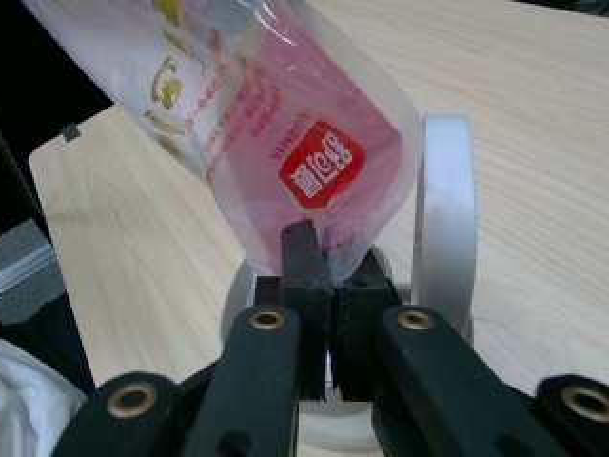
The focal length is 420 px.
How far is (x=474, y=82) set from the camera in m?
0.425

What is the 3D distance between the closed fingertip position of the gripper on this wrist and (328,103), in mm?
42

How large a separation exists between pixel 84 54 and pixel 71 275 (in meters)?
0.283

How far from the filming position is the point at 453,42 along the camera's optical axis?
19.02 inches

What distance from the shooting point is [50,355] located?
0.405 m

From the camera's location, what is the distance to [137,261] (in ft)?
1.203

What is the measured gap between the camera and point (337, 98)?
0.115 m

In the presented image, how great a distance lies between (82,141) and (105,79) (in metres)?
0.443

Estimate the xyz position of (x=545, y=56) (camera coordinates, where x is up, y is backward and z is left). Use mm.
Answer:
(174, -428, -243)

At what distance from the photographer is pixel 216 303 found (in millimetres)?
318

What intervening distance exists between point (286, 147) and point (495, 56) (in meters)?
0.412

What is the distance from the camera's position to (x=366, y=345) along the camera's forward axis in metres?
0.080

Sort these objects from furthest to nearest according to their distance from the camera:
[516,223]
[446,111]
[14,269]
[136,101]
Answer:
[14,269] → [446,111] → [516,223] → [136,101]

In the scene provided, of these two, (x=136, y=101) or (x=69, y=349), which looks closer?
(x=136, y=101)

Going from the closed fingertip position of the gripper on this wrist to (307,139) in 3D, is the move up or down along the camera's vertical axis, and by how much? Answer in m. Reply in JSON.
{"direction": "up", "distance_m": 0.033}

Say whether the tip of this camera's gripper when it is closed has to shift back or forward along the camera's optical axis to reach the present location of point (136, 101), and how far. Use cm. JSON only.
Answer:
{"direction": "forward", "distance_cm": 3.9}

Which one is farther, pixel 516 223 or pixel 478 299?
pixel 516 223

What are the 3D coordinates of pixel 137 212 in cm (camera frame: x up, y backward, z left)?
(1.6, -41.2, 17.0)

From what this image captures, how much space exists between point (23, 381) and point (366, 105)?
0.373 metres

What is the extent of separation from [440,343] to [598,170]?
1.087 ft

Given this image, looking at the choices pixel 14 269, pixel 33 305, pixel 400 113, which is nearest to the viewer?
pixel 400 113

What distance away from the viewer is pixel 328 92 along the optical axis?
0.115m

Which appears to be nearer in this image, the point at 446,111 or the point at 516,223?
the point at 516,223

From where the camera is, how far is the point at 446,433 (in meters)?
0.050

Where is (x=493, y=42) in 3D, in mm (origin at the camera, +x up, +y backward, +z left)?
(205, -464, -208)

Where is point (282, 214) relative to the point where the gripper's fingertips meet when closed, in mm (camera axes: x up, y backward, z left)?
(11, -28, 10)
